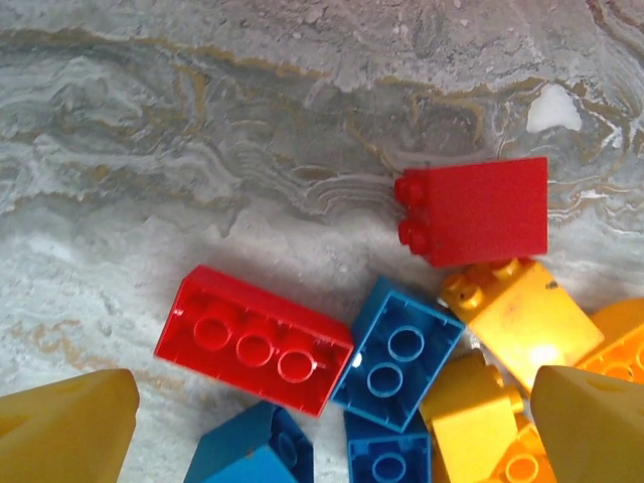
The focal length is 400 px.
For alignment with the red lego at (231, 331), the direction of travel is left.
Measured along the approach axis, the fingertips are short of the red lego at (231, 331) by 4 cm.
